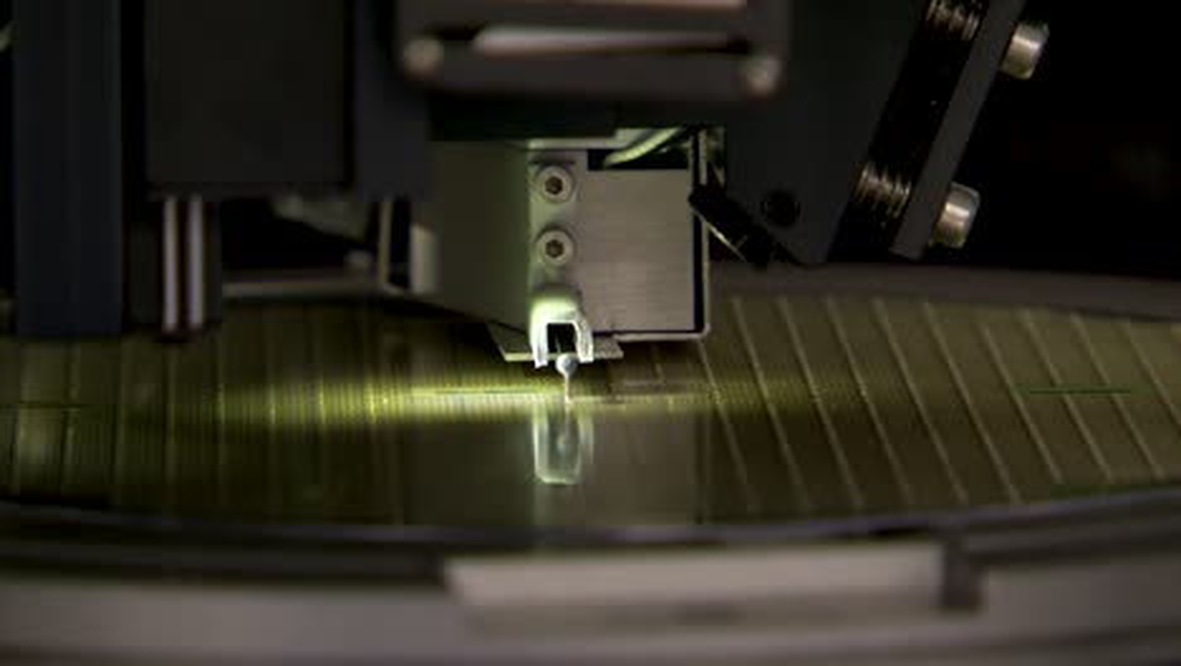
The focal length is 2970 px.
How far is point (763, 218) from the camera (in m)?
0.426
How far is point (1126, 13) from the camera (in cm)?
60.6
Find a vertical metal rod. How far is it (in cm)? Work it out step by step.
Pixel: (170, 268)
Edges: (170, 198), (170, 331)
Apparent size = 331 − 198 = 133 px
Physical size ≈ 1.8 cm
Distance from the camera = focal length × physical size ÷ apparent size = 2970 × 1.8 ÷ 133 = 40.2 cm
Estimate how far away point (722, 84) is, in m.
0.373
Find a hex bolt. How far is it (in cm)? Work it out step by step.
Pixel: (899, 198)
Edges: (859, 182), (972, 223)
Apparent size = √((972 − 859)² + (223 − 182)²) = 120 px
Physical size ≈ 1.8 cm
Distance from the camera = focal length × physical size ÷ apparent size = 2970 × 1.8 ÷ 120 = 44.5 cm
